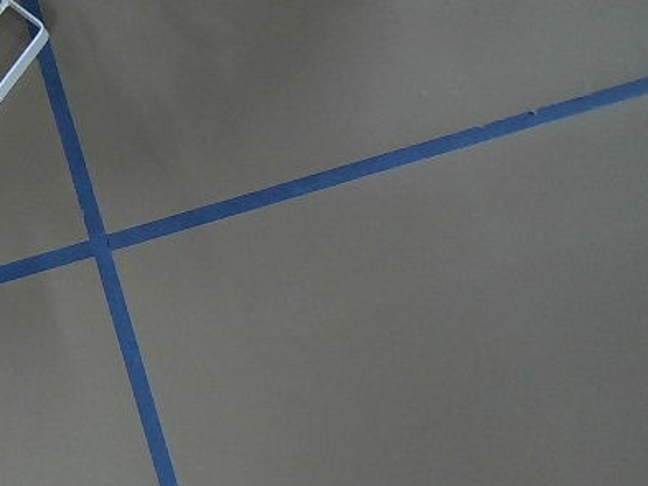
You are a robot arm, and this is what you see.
### please estimate depth for the spot at (183, 208)
Answer in a sentence.
The distance from the camera to the spot at (183, 208) is 0.441 meters.

### I'd like the distance from the camera to the spot at (274, 465). Answer in a sentence.
The spot at (274, 465) has a depth from the camera of 0.436 meters.

### Camera distance of the spot at (434, 102)? Answer in a sentence.
The depth at the spot at (434, 102) is 0.465 meters.

